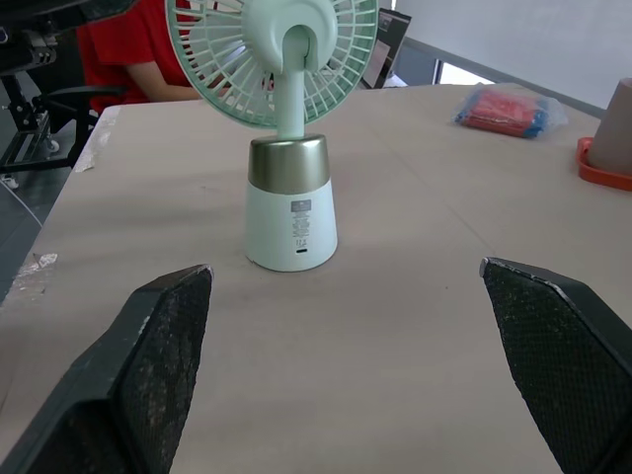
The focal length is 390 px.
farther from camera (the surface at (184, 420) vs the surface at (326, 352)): the surface at (326, 352)
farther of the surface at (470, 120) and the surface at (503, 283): the surface at (470, 120)
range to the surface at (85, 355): 6.1 cm
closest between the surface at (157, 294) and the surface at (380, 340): the surface at (157, 294)
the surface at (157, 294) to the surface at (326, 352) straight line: 18.7 cm
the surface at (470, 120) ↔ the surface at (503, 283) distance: 53.8 cm
